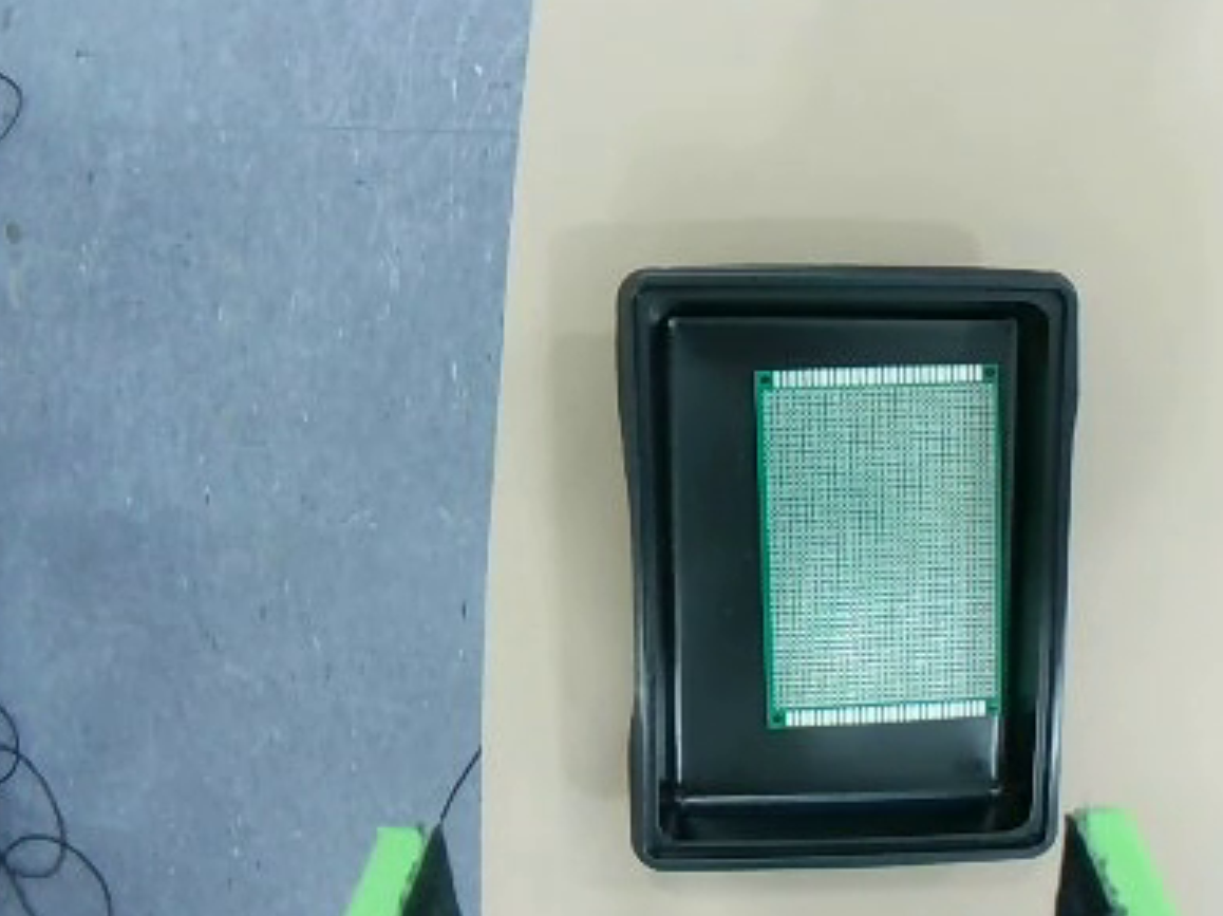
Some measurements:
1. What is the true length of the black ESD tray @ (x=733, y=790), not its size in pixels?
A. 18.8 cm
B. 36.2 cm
A
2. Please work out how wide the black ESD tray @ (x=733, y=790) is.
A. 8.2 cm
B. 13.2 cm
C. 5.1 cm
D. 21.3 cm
B
